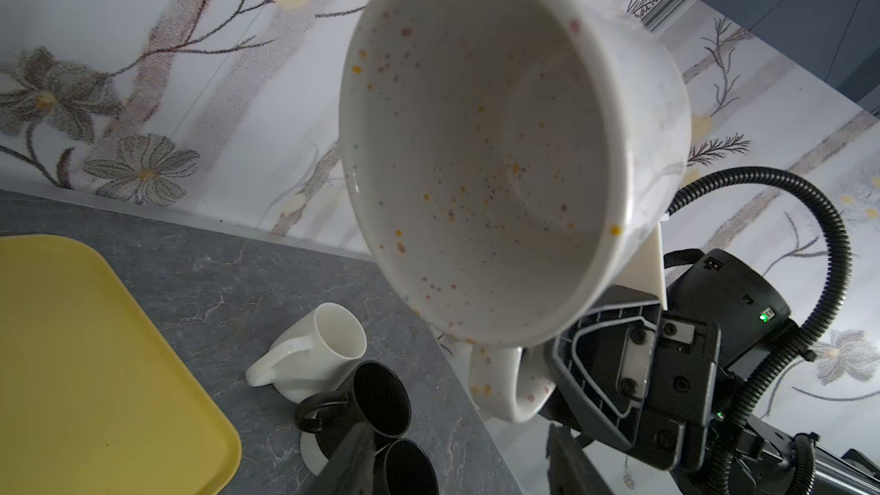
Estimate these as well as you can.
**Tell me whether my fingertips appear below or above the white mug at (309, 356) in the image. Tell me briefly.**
In the image, the fingertips are below the white mug at (309, 356).

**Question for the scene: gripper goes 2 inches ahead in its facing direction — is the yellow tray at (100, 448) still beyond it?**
Yes

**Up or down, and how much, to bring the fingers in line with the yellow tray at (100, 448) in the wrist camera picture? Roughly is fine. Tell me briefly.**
You need 6 inches down.

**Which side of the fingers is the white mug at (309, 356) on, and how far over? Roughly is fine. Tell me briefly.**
Maybe 7 inches to the left.

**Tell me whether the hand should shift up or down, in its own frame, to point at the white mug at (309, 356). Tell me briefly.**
Move down.

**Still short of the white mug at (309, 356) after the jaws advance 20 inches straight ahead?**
No

